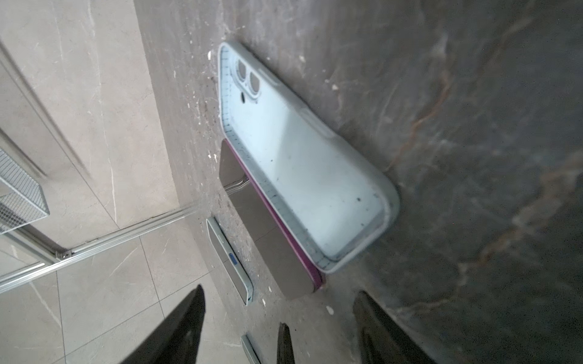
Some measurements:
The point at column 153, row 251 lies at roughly 779 mm from the camera.
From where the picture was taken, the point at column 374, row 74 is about 79 mm away.
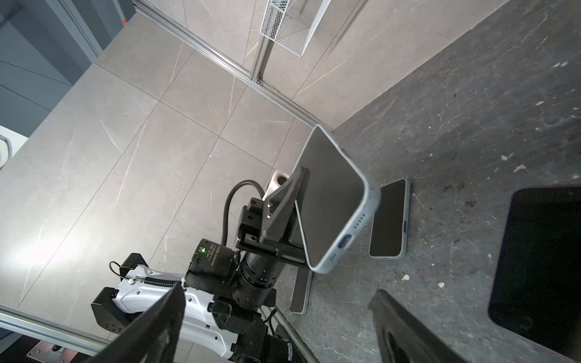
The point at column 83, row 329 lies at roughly 613 mm from the camera.
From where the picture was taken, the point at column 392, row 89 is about 615 mm away.
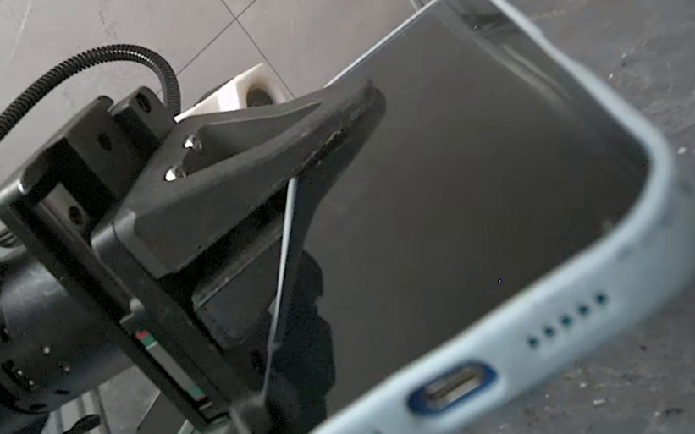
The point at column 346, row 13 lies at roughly 865 mm from the camera.
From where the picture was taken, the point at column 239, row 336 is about 174 mm away.
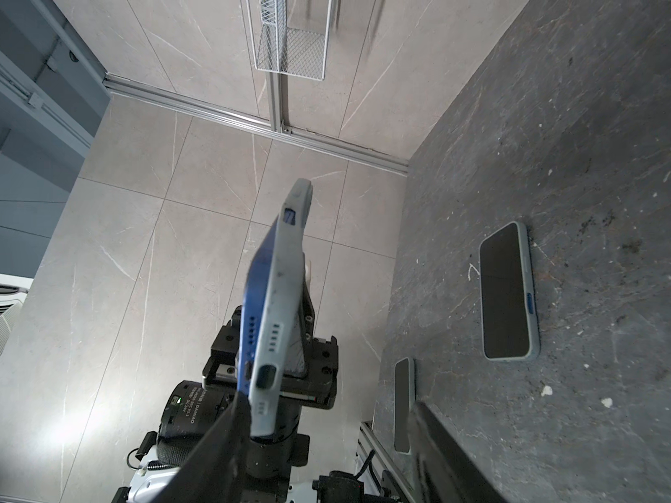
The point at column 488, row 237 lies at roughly 386 mm from the camera.
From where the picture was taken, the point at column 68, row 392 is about 675 mm away.
